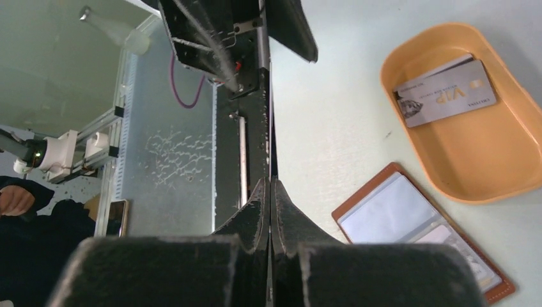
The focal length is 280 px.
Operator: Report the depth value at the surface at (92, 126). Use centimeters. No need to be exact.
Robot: 85 centimeters.
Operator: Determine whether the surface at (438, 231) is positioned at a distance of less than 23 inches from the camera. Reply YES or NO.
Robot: YES.
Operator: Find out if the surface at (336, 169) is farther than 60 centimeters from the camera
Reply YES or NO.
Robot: NO.
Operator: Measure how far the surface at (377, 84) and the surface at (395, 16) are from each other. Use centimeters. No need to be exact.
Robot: 10 centimeters.
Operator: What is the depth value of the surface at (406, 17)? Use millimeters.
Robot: 361 millimeters.
